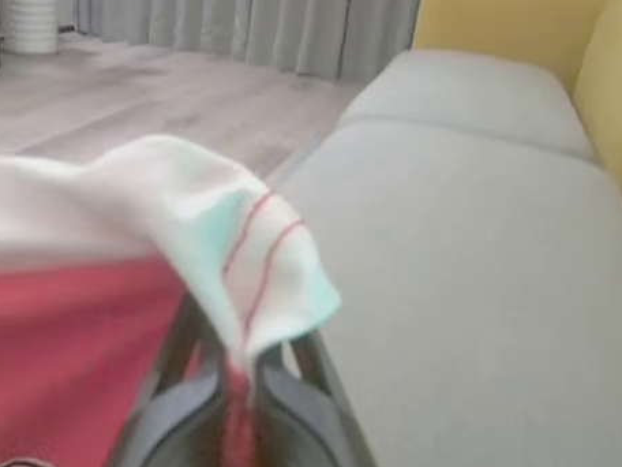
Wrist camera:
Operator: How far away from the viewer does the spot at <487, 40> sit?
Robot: roughly 8.3 ft
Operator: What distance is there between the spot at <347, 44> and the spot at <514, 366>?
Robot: roughly 10.2 ft
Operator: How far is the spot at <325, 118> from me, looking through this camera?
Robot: roughly 9.1 ft
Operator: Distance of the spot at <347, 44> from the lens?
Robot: roughly 11.6 ft
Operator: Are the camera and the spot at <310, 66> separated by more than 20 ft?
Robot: nope
